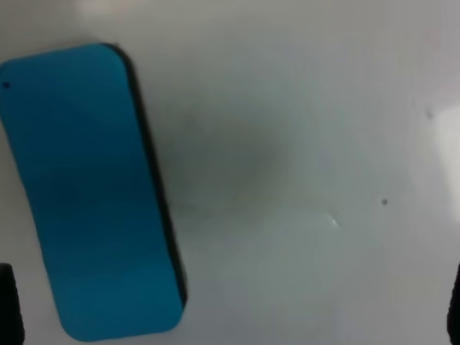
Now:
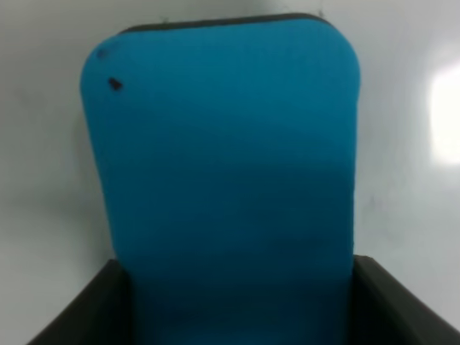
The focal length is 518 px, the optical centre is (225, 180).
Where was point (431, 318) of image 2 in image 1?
on the gripper
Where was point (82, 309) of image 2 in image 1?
on the gripper
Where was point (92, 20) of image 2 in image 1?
out of view
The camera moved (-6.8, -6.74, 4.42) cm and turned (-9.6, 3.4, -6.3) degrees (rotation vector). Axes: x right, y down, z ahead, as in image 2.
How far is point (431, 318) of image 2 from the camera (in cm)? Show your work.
In image 1: it moves with the camera, so can't triangulate
Estimated depth: about 10.0 cm
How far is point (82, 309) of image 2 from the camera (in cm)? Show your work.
In image 1: it moves with the camera, so can't triangulate
Estimated depth: about 10.3 cm
